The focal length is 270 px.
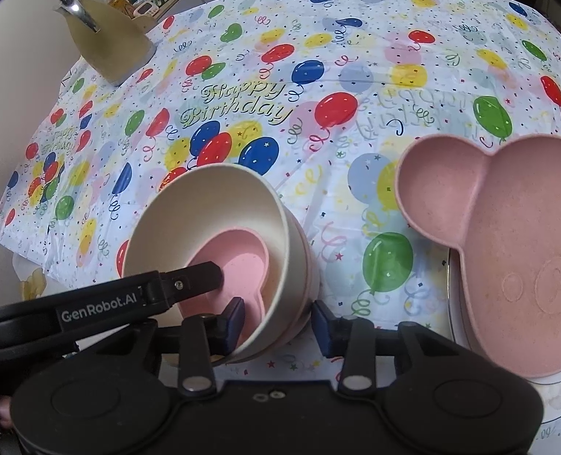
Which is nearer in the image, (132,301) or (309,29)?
(132,301)

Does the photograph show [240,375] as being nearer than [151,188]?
Yes

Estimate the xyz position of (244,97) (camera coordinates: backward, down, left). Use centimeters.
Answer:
(-29.2, -15.3, 4.2)

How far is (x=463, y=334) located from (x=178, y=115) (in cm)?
37.3

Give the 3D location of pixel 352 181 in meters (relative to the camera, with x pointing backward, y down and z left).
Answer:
(-0.214, -0.037, -0.058)

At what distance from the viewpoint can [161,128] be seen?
0.313 metres

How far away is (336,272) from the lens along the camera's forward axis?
19.3cm

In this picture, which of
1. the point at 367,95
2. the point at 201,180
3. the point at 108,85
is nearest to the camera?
the point at 201,180

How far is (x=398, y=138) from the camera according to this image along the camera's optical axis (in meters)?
0.213

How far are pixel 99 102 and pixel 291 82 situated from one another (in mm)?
469

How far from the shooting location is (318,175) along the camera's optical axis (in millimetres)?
225

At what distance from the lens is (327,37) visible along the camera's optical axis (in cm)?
29.3

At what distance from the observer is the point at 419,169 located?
144 mm

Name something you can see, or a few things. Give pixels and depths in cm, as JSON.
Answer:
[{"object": "dish", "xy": [243, 270], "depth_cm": 14.7}, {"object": "pink bear-shaped divided plate", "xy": [503, 230], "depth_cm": 13.3}, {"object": "cream bowl", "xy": [218, 197], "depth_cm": 14.6}, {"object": "yellowish jug", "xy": [109, 41], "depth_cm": 37.2}, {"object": "white plate", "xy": [453, 322], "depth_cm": 12.7}]

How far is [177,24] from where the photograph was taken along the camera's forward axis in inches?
18.95

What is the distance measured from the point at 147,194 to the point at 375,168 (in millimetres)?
248

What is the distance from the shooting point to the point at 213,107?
1.007 ft

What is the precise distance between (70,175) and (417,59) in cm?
55.6
